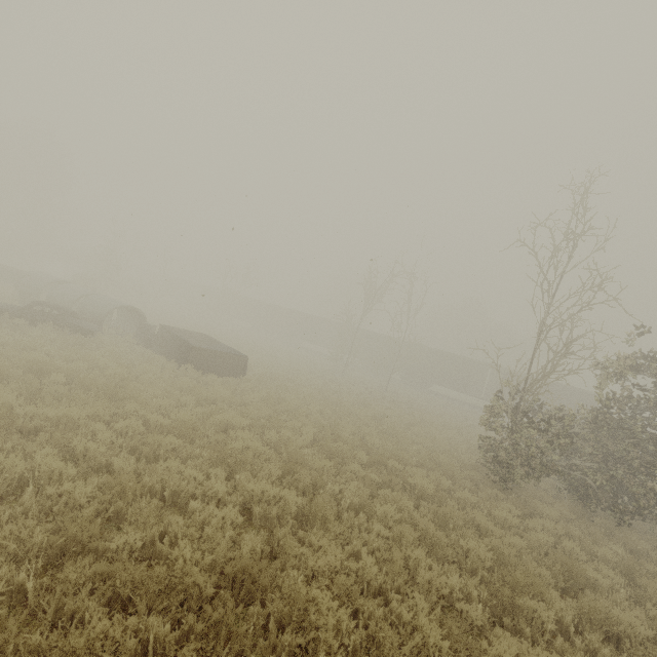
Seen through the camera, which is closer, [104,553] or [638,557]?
[104,553]

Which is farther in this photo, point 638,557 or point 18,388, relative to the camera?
point 638,557

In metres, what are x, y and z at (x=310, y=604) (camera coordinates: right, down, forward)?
(-0.23, 3.49, 4.16)

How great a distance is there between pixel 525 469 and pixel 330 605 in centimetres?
936

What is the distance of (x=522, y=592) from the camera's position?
5.77 metres

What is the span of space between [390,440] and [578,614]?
789 cm

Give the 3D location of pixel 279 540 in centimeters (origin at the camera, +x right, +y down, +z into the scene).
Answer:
(-83, 360, 558)

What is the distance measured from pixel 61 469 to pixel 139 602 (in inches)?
103

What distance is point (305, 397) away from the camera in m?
15.8

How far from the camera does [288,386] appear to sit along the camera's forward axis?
16.6m

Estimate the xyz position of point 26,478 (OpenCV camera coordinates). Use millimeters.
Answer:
(-4842, 2409, 5262)

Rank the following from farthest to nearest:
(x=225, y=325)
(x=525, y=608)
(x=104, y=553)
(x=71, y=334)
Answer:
(x=225, y=325), (x=71, y=334), (x=525, y=608), (x=104, y=553)

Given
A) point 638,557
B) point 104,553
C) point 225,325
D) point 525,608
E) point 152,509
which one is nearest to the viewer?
point 104,553

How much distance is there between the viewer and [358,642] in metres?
4.04

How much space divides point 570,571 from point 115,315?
30132 millimetres

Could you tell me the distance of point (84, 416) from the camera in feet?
23.3

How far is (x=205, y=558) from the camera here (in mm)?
4391

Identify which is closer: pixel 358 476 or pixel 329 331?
pixel 358 476

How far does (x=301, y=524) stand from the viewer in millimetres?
6590

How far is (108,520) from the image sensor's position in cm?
516

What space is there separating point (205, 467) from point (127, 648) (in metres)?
3.79
